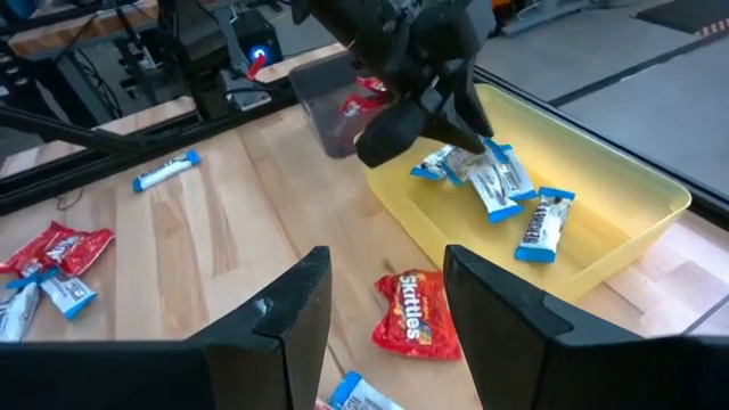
28 centimeters forward along the gripper axis — would that still leave it short of the red packet? Write 1 for yes and 0 for no.
0
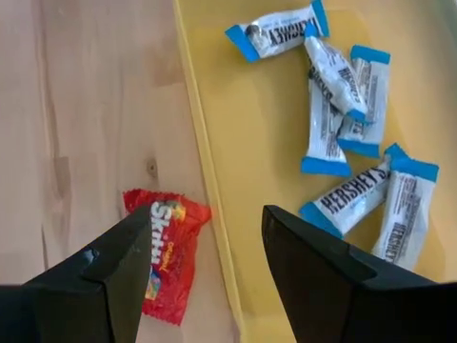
10 centimeters forward along the gripper axis — would that still leave it short of the red packet located at (164, 252)? Write 1 for yes and 0 for no.
0
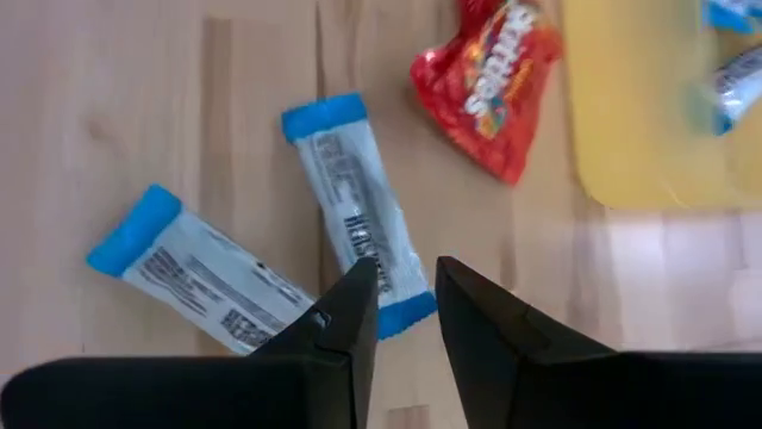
2 centimeters forward along the gripper axis — would that still leave it short of the bar? Write 1 for yes and 0 for no.
1
